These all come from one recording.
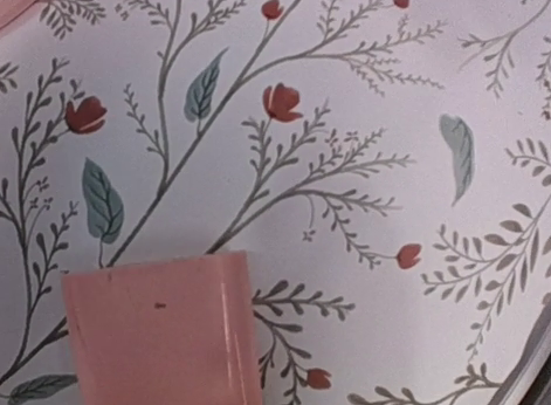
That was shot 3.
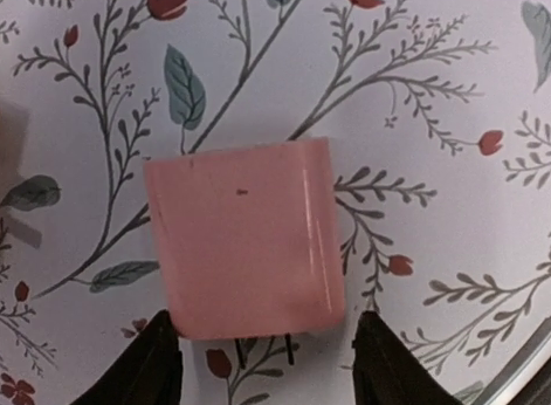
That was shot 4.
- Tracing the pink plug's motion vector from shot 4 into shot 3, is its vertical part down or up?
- Down.
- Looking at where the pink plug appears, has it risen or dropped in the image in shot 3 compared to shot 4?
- Dropped.
